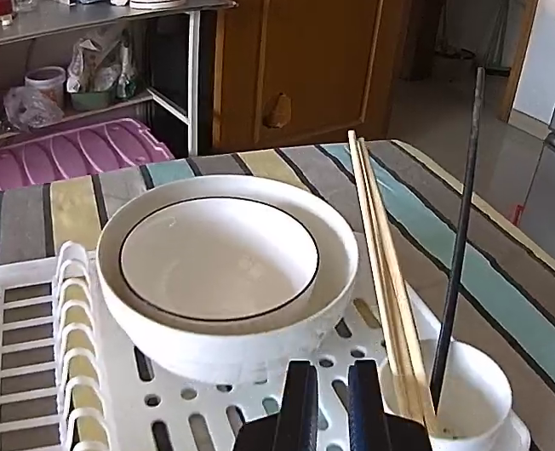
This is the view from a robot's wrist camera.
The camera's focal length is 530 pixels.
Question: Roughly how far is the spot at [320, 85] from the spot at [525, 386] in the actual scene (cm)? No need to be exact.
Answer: Around 158 cm.

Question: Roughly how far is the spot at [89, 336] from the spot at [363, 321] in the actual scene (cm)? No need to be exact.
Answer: Around 19 cm.

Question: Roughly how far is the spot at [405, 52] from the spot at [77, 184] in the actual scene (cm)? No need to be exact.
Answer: Around 299 cm.

